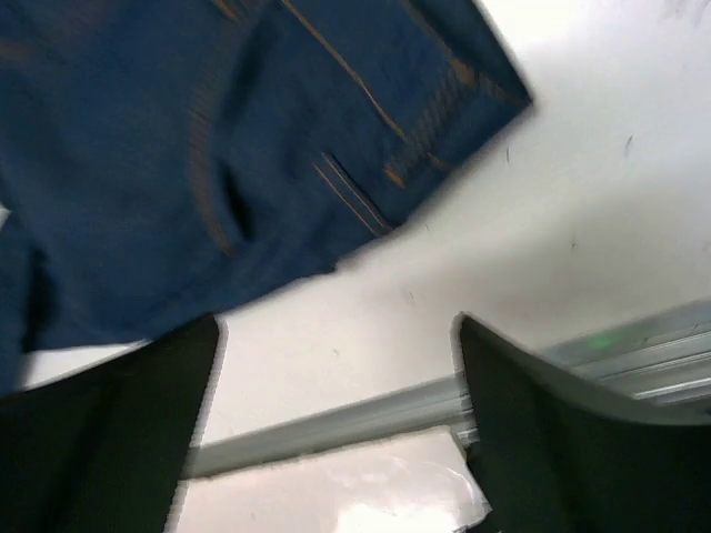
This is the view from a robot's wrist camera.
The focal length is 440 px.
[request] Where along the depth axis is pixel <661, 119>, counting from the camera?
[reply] About 18.3 centimetres.
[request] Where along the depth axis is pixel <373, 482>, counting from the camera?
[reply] About 32.0 centimetres.
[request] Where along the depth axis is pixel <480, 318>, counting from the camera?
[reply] About 24.6 centimetres.
